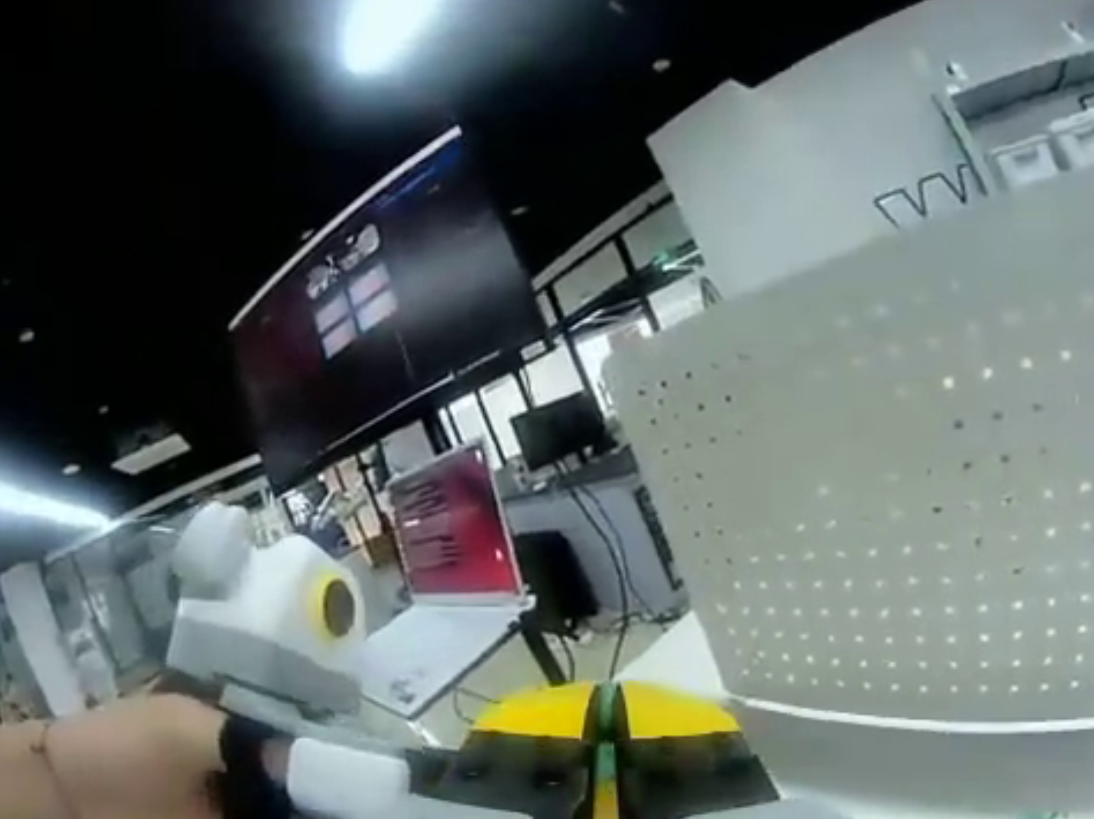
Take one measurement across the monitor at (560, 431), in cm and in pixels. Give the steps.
Actual size ≈ 35.1 cm
Opposite edges: (551, 402), (568, 454)
Size in the image = √((568 - 551)² + (454 - 402)²) = 55 px
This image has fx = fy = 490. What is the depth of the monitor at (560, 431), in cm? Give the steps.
Distance = focal length × actual size / size in the image = 490 × 35.1 / 55 = 312.7 cm
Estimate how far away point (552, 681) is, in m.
0.84
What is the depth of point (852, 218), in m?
2.19
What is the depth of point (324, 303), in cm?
64.4
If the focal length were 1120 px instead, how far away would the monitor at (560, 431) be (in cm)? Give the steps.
Distance = focal length × actual size / size in the image = 1120 × 35.1 / 55 = 714.8 cm
